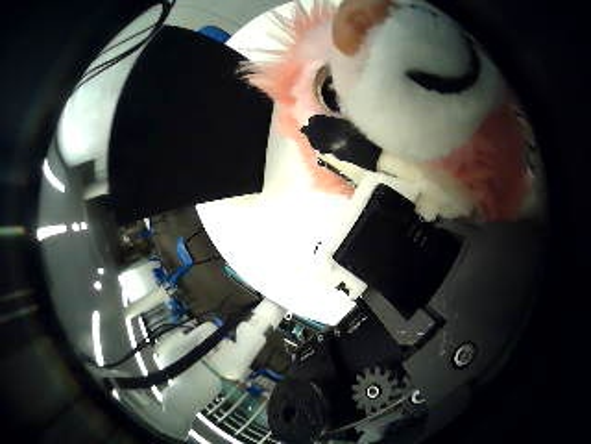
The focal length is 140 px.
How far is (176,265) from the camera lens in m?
3.500

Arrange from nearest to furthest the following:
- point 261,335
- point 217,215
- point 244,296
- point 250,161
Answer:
1. point 250,161
2. point 261,335
3. point 217,215
4. point 244,296

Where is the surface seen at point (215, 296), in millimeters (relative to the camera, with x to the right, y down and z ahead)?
(-1747, 1761, 2587)

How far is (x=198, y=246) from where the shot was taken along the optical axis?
7.382ft

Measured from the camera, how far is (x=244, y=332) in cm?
31.0

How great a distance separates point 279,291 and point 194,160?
386mm

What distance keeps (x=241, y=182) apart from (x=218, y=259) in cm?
220.8

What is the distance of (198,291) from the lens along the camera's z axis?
3.085 metres

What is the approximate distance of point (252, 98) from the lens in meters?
0.199

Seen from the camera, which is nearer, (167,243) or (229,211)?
(229,211)

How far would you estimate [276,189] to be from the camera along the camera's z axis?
0.304m

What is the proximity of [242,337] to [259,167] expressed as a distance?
0.447 meters

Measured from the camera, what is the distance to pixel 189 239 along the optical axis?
1.620m

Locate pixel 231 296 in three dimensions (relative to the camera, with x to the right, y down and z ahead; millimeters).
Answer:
(-1117, 1431, 2187)

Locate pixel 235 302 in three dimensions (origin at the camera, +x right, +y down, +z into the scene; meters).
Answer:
(-1.053, 1.536, 2.177)

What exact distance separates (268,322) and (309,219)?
33.8cm

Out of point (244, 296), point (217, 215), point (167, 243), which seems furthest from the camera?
point (167, 243)

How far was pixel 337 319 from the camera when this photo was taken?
314mm

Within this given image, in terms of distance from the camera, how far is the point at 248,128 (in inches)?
8.77

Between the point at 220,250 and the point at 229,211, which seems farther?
the point at 220,250

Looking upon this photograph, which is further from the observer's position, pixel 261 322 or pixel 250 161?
pixel 261 322

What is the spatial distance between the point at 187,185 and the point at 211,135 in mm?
81

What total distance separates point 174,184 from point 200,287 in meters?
3.984
